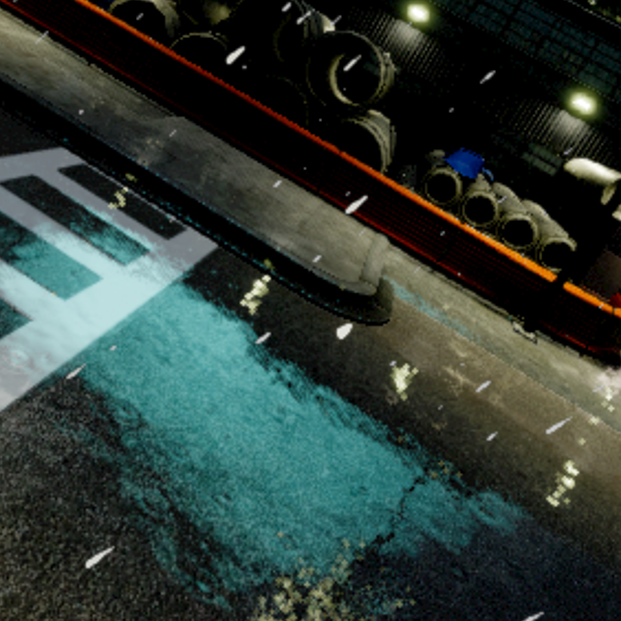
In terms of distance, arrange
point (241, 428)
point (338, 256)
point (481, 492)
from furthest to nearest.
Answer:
point (338, 256) → point (481, 492) → point (241, 428)

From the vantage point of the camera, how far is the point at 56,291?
6888mm

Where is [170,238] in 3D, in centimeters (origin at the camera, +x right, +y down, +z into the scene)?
(-192, -102, 957)

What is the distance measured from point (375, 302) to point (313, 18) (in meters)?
8.63

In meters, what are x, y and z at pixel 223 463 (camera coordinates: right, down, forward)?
(-0.74, 1.20, 6.19)

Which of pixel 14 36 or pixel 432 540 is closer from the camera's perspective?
pixel 432 540

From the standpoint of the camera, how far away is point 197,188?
11.2 m

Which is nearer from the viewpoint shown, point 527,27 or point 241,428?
point 241,428

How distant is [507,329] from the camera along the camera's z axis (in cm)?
1479

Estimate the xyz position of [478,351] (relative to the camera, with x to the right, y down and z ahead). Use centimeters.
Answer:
(290, 58, 1286)

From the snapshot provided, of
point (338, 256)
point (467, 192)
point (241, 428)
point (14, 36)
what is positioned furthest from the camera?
point (467, 192)

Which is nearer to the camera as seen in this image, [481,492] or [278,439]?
[278,439]

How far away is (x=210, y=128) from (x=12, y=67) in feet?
15.7

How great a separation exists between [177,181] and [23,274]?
14.6 feet

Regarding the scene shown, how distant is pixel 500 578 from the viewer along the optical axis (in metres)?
7.15

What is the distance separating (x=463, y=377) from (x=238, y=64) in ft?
31.4

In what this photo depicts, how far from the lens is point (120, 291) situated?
7.59m

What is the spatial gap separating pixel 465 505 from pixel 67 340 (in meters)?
4.38

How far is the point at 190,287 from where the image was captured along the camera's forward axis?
28.3ft

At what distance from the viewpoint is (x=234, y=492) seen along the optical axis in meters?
5.97

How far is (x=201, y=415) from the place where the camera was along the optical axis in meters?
6.57

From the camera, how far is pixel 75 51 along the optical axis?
49.7ft

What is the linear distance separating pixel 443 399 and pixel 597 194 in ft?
35.4
